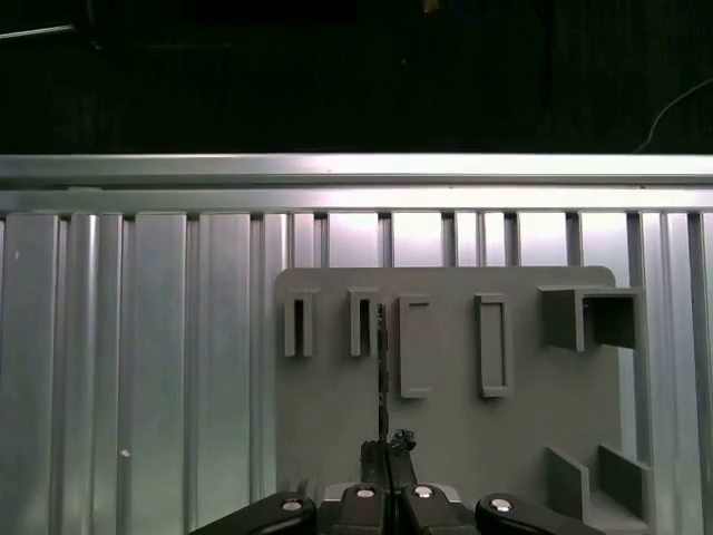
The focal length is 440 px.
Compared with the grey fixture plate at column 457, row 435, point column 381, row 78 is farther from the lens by 82.4 cm.
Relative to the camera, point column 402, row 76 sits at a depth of 108.8 cm.
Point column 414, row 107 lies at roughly 108.2 cm from the camera.
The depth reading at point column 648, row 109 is 111.0 cm.
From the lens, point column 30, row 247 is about 26.7 cm away.
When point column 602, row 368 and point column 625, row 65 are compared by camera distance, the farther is point column 625, row 65.
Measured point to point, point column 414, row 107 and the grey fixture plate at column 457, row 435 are 96.7 cm apart.
